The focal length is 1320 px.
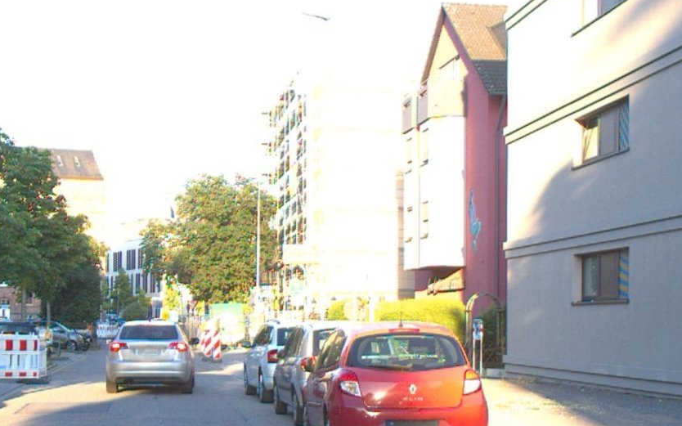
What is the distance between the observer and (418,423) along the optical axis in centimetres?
1372

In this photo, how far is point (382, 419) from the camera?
13.6 meters

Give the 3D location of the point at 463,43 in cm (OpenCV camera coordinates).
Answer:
(470, -624, 5280)

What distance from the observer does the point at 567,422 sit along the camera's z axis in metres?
20.1

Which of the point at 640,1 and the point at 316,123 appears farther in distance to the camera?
the point at 316,123

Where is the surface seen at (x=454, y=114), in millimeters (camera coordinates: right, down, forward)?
(4365, -3638, 52776)

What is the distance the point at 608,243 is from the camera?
93.4 ft

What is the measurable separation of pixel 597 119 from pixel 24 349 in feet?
46.1

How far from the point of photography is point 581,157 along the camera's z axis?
30.8 m

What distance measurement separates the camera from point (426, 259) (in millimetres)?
53368

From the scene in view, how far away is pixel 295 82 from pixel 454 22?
25153 millimetres

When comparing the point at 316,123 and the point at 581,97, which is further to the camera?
the point at 316,123

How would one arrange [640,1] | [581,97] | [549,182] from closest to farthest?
1. [640,1]
2. [581,97]
3. [549,182]

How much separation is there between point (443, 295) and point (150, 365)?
31.6 m

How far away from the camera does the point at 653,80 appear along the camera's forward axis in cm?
2595

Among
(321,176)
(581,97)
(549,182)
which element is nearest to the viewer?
(581,97)

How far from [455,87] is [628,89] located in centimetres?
2545

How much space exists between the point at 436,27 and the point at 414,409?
44281 millimetres

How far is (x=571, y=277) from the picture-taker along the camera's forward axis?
1206 inches

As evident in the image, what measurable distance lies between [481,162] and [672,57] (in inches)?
1011

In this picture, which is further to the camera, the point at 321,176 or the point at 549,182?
the point at 321,176

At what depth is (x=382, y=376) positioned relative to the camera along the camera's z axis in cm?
1374

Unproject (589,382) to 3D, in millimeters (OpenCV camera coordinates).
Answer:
(5374, 3524, 29380)
